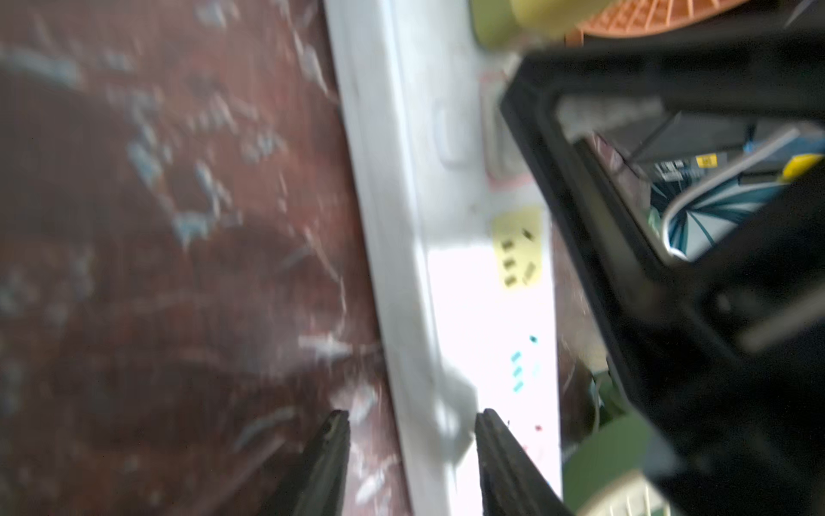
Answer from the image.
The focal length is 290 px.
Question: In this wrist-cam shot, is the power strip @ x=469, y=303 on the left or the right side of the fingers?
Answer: Easy: right.

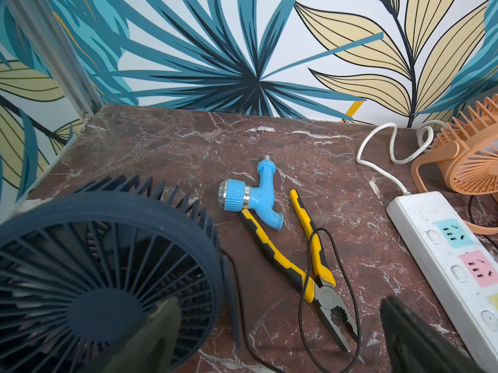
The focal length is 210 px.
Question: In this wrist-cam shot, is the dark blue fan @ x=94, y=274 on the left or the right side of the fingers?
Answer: Easy: left.

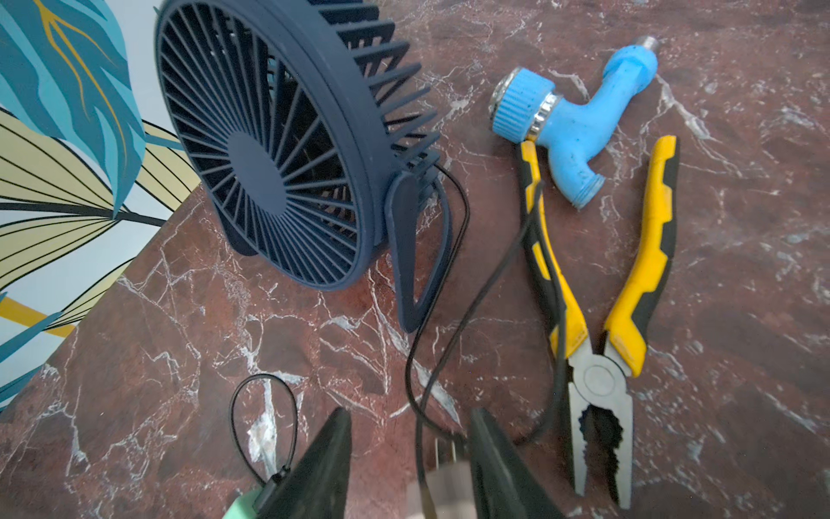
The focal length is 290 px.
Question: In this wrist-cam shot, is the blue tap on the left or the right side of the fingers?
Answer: Easy: right.

